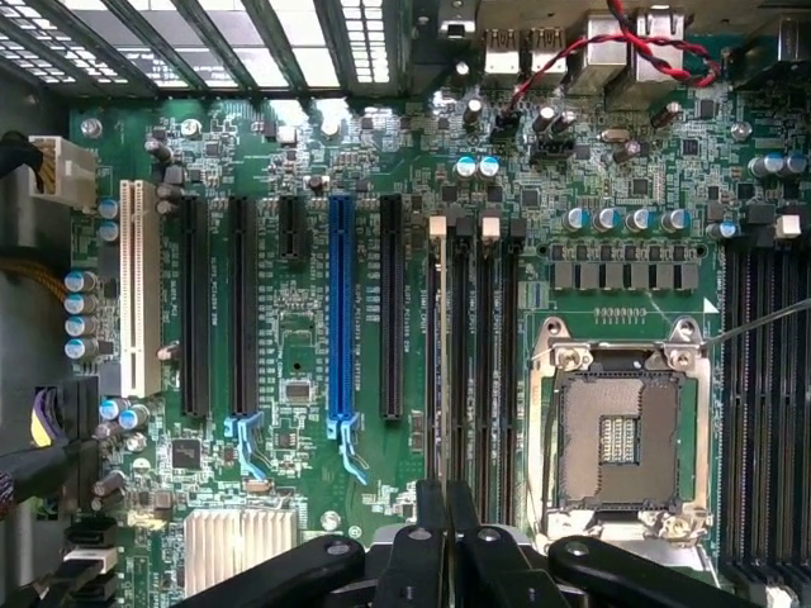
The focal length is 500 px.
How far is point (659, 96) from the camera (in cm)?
19.1
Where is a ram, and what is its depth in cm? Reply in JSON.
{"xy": [439, 355], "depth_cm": 20.8}
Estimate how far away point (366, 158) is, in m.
0.208
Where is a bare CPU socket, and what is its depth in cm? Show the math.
Position in the image: (621, 437)
Opposite edges: (616, 510), (620, 373)
Apparent size = √((620 − 616)² + (510 − 373)²) = 137 px
Real size ≈ 5.8 cm
Distance from the camera = focal length × real size / apparent size = 500 × 5.8 / 137 = 21.2 cm
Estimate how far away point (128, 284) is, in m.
0.194
